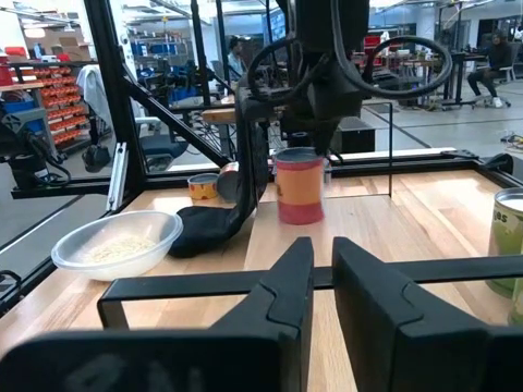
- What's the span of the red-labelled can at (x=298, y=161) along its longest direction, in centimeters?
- 9.9 cm
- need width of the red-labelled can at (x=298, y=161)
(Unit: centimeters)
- 5.5 cm
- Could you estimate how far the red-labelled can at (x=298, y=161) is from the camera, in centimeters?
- 42.5 cm
